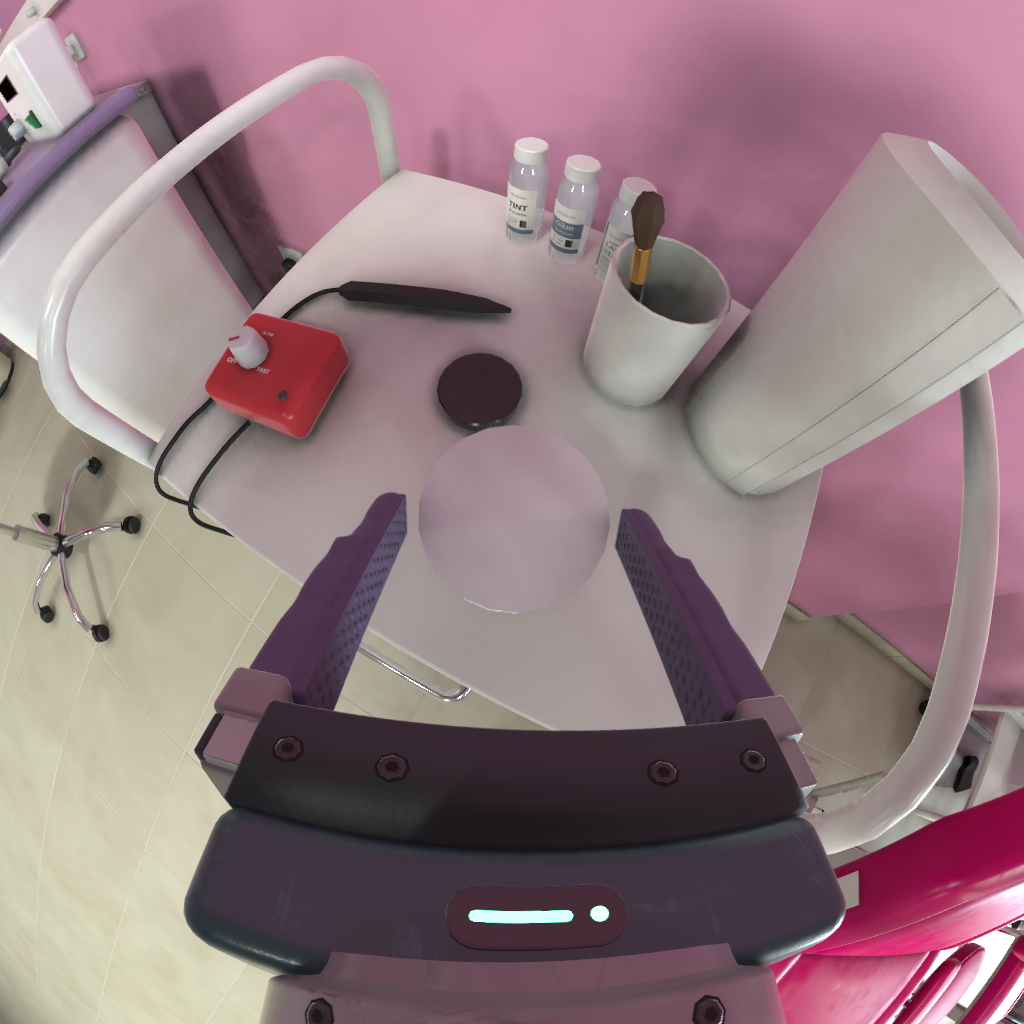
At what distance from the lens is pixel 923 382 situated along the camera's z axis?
0.120m

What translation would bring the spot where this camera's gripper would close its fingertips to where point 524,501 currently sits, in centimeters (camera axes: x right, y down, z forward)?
(0.4, -0.8, 0.9)

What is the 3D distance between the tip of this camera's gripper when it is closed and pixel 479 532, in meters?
0.015

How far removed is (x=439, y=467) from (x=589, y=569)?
73 mm

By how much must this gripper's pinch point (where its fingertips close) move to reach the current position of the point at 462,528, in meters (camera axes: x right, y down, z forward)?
(-0.020, 0.003, 0.005)

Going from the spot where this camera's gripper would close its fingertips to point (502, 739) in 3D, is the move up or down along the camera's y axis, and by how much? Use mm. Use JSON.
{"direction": "down", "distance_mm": 29}

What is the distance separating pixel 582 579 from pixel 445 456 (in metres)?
0.074

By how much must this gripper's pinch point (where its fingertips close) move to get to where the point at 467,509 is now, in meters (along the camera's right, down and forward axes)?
(-0.018, -0.004, 0.007)

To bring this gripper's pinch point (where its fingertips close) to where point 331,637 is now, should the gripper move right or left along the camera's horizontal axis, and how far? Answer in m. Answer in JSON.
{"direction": "left", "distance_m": 0.040}

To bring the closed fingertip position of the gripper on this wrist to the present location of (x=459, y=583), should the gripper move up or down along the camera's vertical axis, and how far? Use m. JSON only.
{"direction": "down", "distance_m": 0.024}

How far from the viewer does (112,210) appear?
0.139m

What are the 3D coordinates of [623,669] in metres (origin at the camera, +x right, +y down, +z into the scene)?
(0.067, 0.095, 0.252)

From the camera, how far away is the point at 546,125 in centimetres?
31.8

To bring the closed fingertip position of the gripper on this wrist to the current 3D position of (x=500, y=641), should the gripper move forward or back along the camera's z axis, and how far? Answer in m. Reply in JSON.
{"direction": "forward", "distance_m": 0.085}

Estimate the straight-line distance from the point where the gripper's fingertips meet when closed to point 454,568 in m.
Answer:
0.029

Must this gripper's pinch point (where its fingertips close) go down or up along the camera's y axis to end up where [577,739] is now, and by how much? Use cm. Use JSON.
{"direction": "down", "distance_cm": 2.9}

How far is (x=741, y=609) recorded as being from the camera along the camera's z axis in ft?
0.866

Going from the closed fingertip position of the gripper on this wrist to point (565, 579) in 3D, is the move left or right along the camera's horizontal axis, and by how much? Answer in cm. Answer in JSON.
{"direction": "right", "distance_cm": 2.0}

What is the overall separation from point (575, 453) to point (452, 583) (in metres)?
0.073

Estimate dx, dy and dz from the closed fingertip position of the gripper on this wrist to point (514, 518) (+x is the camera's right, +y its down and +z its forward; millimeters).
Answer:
(0, -1, 7)
